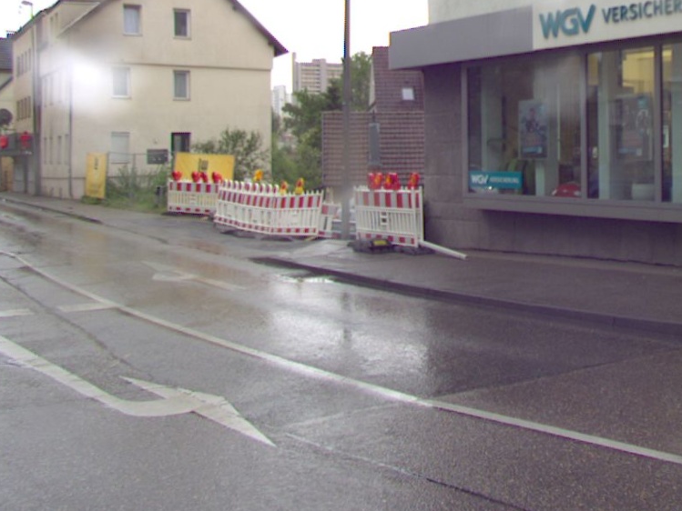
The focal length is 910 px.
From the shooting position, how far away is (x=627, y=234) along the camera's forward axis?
12306 millimetres

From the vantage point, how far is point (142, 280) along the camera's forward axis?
1708 inches

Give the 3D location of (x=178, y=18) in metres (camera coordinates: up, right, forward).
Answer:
(11.56, -8.16, 45.71)

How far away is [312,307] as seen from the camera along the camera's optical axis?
2012cm

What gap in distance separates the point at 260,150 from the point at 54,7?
38.7 ft

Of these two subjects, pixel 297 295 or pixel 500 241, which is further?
pixel 297 295

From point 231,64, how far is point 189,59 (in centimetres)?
205

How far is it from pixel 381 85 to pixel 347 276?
137ft

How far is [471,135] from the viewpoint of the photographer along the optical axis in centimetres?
1448

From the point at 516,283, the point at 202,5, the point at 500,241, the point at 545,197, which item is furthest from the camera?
the point at 202,5

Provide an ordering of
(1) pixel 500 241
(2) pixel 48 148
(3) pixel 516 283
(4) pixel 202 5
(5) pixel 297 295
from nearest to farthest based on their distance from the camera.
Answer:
(3) pixel 516 283 < (1) pixel 500 241 < (5) pixel 297 295 < (4) pixel 202 5 < (2) pixel 48 148

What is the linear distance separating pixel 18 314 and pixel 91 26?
33723 mm

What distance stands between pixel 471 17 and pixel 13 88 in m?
58.3

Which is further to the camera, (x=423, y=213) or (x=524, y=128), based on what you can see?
(x=423, y=213)

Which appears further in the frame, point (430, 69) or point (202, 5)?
point (202, 5)

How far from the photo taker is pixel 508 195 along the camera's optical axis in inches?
546

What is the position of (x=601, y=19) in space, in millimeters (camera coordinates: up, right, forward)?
(3046, 3467, 11602)

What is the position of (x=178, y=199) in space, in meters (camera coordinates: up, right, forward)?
(1.73, -4.96, 28.76)

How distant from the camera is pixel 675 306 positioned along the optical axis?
9.20 m

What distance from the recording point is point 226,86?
1756 inches

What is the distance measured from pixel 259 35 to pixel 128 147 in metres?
8.32

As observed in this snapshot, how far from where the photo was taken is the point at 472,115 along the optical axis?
14.5m

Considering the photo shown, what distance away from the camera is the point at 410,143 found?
125ft
